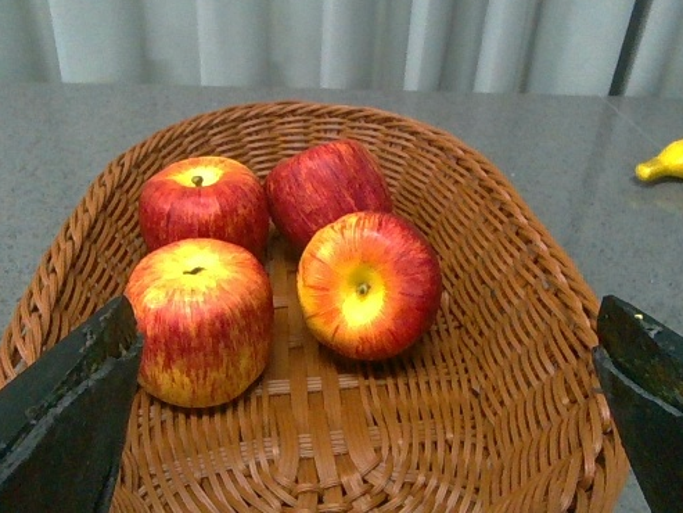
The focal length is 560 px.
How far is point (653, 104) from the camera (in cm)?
62.2
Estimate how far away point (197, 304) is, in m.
0.222
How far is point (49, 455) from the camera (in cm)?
7.2
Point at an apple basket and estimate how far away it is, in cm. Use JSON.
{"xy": [488, 419], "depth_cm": 24.3}
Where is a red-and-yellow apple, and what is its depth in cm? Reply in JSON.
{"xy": [201, 197], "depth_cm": 28.7}
